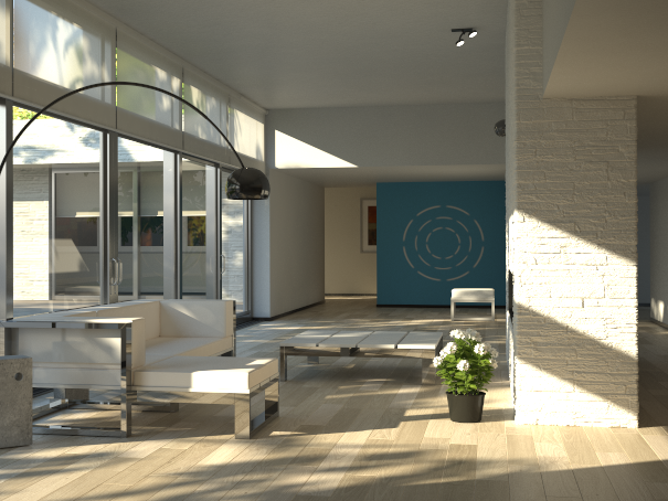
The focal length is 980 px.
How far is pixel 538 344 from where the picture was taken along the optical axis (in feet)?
19.4

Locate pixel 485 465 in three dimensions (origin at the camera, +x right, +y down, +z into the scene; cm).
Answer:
(74, 105, 483)

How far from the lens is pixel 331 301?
19.0 meters

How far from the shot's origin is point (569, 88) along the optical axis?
556 centimetres

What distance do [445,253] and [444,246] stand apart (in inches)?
4.6

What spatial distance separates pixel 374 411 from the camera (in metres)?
6.39

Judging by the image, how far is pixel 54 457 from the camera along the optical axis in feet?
16.2

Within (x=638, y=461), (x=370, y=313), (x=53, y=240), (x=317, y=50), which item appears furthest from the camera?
(x=370, y=313)

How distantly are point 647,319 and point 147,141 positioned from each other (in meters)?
8.40

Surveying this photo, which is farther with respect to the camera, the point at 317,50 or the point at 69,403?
the point at 317,50

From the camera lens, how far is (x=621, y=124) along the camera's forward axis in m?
5.85

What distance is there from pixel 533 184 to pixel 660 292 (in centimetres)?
813

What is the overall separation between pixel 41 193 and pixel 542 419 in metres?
3.88

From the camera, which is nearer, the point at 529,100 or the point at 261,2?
the point at 529,100

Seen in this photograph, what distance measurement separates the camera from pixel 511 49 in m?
6.51

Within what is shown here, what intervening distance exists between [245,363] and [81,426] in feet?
3.44

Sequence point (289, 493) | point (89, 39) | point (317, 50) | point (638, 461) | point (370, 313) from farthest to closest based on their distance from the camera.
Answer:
1. point (370, 313)
2. point (317, 50)
3. point (89, 39)
4. point (638, 461)
5. point (289, 493)

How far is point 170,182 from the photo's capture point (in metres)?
10.1

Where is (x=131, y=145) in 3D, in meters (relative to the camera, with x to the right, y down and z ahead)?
(-1.87, -0.98, 8.97)

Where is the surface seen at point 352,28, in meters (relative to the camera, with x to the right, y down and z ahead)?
(0.17, -2.02, 8.87)

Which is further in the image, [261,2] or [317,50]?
[317,50]

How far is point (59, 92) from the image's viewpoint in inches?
286

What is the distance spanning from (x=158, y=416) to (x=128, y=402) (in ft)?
2.26
